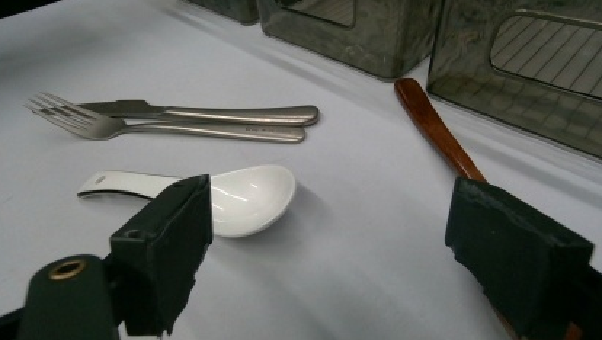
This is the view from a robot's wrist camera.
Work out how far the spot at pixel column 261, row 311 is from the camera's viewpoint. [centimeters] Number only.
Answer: 12.7
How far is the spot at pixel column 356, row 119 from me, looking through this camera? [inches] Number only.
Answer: 7.9
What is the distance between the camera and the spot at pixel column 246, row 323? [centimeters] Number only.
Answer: 12.5
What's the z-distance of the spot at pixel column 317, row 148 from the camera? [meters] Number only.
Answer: 0.186
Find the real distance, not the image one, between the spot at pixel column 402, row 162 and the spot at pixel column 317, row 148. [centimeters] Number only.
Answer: 4.8
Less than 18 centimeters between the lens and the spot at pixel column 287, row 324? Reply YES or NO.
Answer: YES
